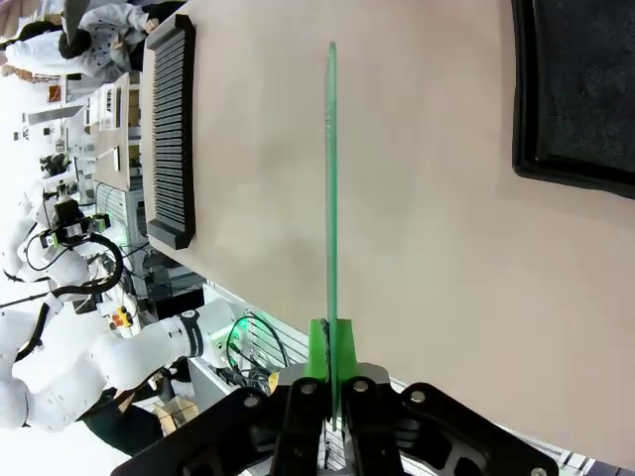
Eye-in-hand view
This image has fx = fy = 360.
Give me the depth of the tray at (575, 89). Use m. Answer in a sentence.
The tray at (575, 89) lies at roughly 0.204 meters from the camera.

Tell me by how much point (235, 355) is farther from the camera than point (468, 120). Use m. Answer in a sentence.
The difference in camera distance, point (235, 355) minus point (468, 120), is 0.666 meters.

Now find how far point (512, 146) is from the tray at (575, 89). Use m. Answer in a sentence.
The estimated distance from point (512, 146) to the tray at (575, 89) is 0.076 meters.

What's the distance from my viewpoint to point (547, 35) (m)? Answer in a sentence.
The camera's distance to point (547, 35) comes out to 0.207 meters.

